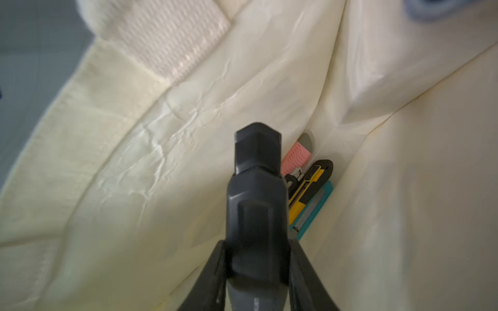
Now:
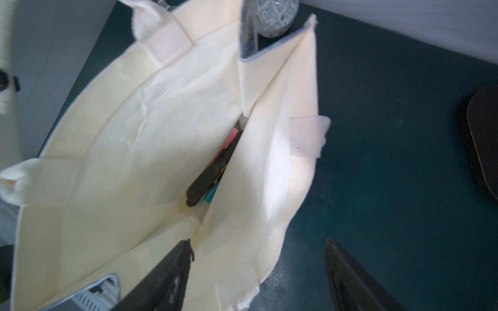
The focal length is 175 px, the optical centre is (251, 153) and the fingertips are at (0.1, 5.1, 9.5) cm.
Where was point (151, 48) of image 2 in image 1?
[134, 49]
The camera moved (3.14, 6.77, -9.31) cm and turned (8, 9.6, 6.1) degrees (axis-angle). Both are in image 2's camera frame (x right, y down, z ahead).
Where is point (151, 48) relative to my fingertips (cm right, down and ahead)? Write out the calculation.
In image 1: (134, 49)
Lens distortion: small
Without the rotation = (134, 49) rotated by (-8, -9.6, -6.1) degrees = (86, 83)
Shift in x = 86 - 151 = -65 px
Pixels from centre = 86 - 251 = -165 px
Depth = (focal length · move right - pixels from centre · move ahead) / shift = (175 · 3.14 - (-165) · (-9.31)) / (-65) = (549.5 - 1536.15) / (-65) = -986.65 / (-65) = 15.2 cm
Right of the camera ≈ -8.8 cm
Down from the camera ≈ -8.6 cm
From the fingertips = (right, down, depth) - fingertips = (-8.8, -8.6, 15.2) - (0.1, 5.1, 9.5) = (-8.9, -13.7, 5.7) cm
Between the fingers? no
